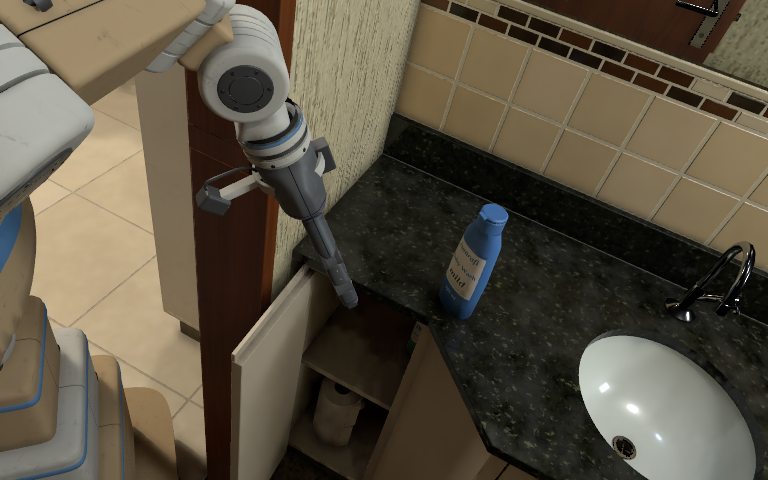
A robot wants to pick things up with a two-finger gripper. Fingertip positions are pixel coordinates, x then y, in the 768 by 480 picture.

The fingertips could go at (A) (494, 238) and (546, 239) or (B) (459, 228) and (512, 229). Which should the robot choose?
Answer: B

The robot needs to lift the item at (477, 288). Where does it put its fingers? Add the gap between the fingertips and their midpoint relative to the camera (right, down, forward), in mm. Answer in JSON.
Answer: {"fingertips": [[466, 223], [507, 240]], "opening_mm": 59, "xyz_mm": [138, -11, 750]}

